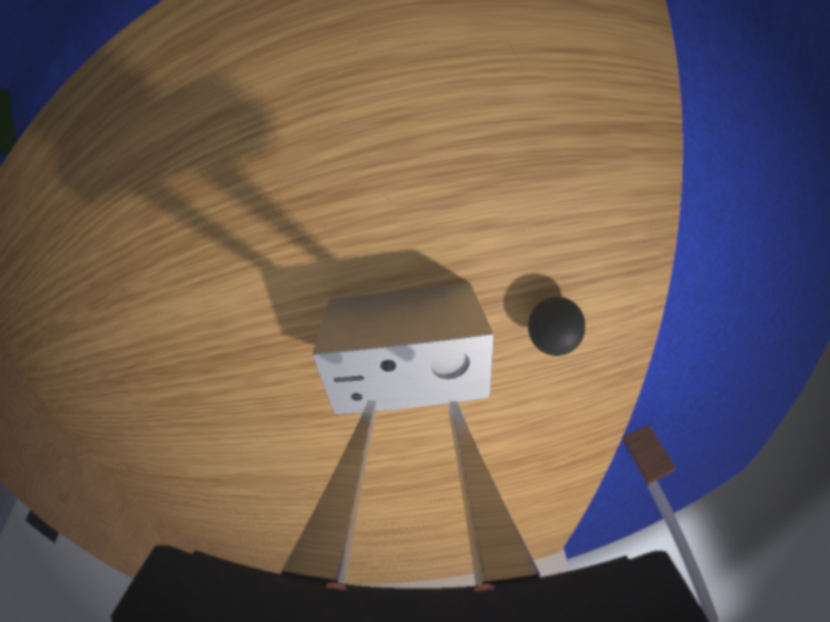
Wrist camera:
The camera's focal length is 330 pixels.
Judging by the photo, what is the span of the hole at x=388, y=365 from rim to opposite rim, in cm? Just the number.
0.9
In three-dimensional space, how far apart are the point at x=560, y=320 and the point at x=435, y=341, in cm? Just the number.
9.0
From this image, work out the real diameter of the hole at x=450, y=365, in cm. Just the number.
2.2
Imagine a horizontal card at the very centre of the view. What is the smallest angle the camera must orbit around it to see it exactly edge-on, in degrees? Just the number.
58
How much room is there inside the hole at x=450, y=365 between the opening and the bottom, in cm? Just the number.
0.4
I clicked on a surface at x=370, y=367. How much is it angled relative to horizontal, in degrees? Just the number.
0
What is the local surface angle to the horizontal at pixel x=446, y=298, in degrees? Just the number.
90
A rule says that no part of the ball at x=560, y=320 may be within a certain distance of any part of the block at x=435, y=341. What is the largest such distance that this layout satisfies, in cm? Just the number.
3.8
